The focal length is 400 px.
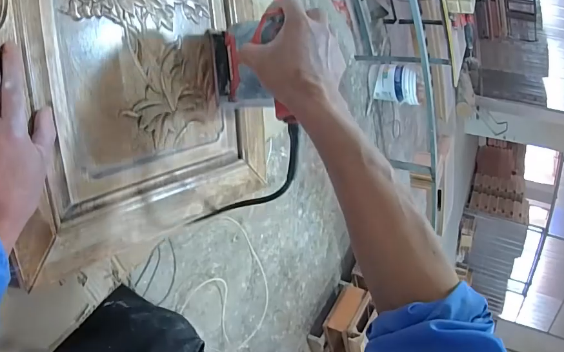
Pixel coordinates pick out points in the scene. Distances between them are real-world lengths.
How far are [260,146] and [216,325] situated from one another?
1.434 meters

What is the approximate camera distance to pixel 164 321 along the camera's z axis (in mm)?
527

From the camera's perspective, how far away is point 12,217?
26.4 cm

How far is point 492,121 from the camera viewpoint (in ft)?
25.443

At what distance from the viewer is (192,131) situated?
484mm

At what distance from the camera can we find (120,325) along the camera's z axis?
0.496 metres

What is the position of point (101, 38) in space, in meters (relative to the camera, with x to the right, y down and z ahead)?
(-0.174, -0.149, 0.362)

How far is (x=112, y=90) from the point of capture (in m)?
0.379

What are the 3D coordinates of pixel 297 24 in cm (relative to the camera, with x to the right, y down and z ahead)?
(2.1, -14.9, 37.4)

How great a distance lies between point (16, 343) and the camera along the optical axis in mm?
314

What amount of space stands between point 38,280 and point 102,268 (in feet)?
0.303

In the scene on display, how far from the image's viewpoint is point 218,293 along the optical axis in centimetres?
172.4

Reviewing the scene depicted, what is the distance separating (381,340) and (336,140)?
168 millimetres

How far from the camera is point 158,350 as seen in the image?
1.572 feet

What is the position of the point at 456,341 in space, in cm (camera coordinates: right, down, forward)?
(12.8, 10.5, 24.1)
